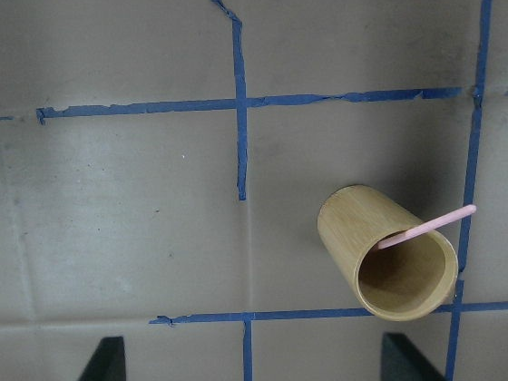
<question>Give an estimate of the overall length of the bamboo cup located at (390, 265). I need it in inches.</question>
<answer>5.7 inches</answer>
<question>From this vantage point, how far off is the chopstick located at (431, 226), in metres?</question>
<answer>0.310 metres</answer>
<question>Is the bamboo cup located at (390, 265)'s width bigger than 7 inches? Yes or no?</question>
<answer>No</answer>
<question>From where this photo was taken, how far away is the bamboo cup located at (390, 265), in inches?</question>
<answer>16.2 inches</answer>
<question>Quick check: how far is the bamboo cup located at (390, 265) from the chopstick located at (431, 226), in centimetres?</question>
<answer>11.1 centimetres</answer>
